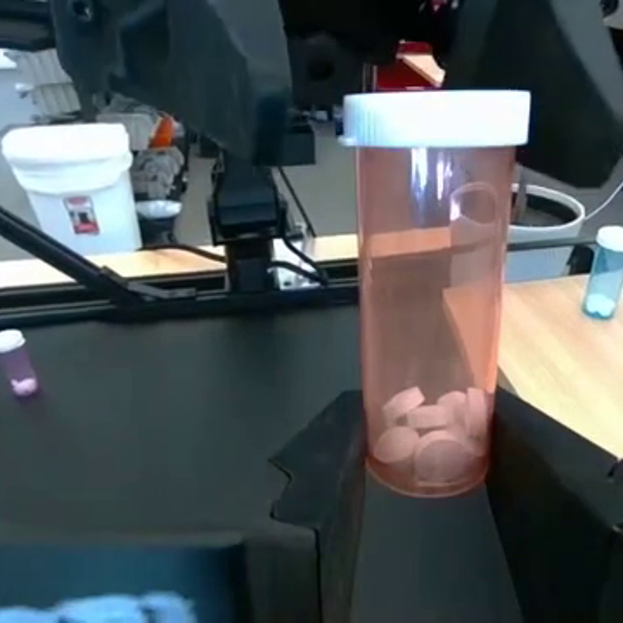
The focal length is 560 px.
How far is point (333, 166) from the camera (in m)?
3.65
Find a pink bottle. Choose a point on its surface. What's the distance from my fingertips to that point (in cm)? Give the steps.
Where the fingertips would meet: at (420, 410), depth ≈ 10.9 cm
Pink bottle: at (435, 139), depth ≈ 7.7 cm
Ahead = object depth − fingertip depth = 7.7 − 10.9 = -3.2 cm
Right of the fingertips ≈ -0.1 cm
Down from the fingertips ≈ -4.3 cm
Total distance = √(ahead² + right² + down²) = √((-3.2)² + (-0.1)² + (-4.3)²) = 5.4 cm
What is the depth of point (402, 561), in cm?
39.7
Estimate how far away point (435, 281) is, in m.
0.09
